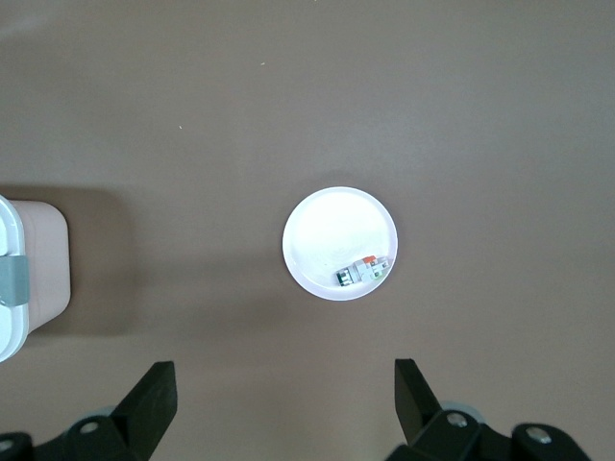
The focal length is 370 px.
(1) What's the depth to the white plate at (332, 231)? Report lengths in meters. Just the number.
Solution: 0.608
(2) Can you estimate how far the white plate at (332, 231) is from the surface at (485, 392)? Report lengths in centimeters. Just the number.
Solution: 38.6
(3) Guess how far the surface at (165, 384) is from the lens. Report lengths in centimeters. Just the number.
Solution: 14.0
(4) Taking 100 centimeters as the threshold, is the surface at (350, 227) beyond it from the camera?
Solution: No.
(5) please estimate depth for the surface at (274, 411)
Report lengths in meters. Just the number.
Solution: 0.648
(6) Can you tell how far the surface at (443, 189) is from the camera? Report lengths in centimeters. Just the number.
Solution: 60.1
